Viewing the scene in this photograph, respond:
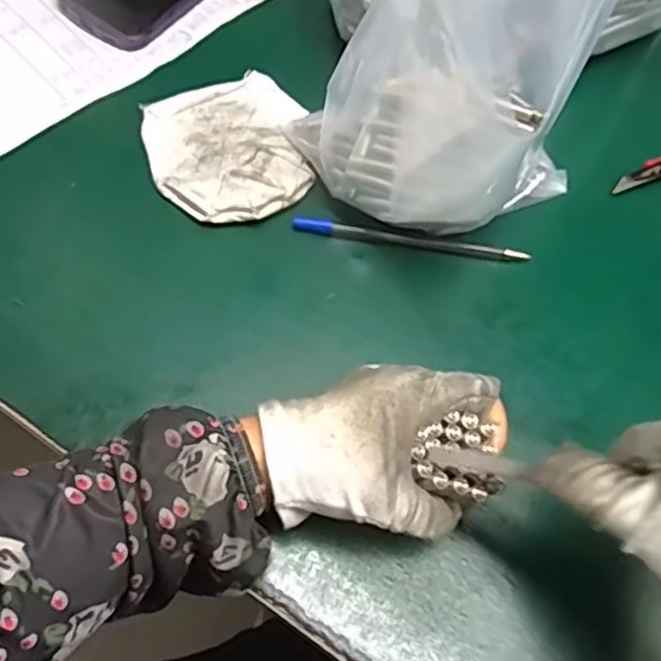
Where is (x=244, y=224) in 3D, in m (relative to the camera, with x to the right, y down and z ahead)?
(-0.053, -0.065, 0.425)

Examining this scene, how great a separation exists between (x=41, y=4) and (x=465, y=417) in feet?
1.45

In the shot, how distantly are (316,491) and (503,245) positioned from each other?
21.2cm

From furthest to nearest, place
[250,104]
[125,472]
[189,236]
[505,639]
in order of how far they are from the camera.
[250,104] > [189,236] > [505,639] > [125,472]

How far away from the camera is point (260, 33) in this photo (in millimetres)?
524

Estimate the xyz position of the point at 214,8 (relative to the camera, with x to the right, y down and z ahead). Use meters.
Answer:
(-0.089, -0.245, 0.531)

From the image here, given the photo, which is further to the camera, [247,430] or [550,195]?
[550,195]

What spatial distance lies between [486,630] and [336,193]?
256 mm

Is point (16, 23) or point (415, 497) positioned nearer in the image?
point (415, 497)

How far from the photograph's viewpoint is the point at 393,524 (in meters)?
0.30

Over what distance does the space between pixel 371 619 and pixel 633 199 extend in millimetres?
310

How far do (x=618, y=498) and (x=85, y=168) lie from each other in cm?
36.6

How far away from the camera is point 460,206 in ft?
1.24

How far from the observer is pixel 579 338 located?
1.313 ft

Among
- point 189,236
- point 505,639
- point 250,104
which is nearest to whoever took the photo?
point 505,639

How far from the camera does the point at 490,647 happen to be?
0.32 meters

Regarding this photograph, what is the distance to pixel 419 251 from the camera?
0.42 meters

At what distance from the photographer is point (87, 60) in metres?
0.50

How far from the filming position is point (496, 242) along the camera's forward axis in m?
0.43

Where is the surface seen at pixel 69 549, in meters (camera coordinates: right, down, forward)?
(-0.105, 0.088, 0.272)

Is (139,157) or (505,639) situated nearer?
(505,639)

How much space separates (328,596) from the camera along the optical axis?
0.32 m

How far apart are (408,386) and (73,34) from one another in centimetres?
38.3
